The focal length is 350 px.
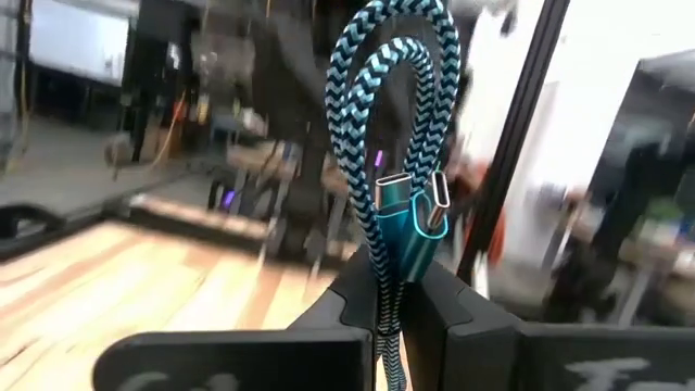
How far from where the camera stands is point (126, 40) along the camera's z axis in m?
4.037

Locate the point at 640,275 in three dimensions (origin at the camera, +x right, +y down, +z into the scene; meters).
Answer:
(2.701, 0.716, 3.248)

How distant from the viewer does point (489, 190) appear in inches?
27.77

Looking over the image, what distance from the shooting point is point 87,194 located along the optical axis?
118.76 inches

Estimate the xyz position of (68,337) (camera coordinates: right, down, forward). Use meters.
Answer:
(-0.310, 0.152, 0.383)

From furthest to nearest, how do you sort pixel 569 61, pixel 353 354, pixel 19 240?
1. pixel 569 61
2. pixel 19 240
3. pixel 353 354

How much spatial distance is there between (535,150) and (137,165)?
4515 millimetres

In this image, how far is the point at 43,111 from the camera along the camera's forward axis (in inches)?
171.19

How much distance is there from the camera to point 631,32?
130.54 inches

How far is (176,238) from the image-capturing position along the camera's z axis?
0.702 meters

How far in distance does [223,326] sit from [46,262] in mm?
286

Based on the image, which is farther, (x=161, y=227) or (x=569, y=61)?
(x=569, y=61)

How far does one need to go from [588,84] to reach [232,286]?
420.4cm

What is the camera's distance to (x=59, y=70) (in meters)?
4.113

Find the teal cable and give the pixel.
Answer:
(392, 196)

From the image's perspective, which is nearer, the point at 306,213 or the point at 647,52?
the point at 306,213

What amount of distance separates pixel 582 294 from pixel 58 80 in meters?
5.616

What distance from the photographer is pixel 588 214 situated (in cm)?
378.0
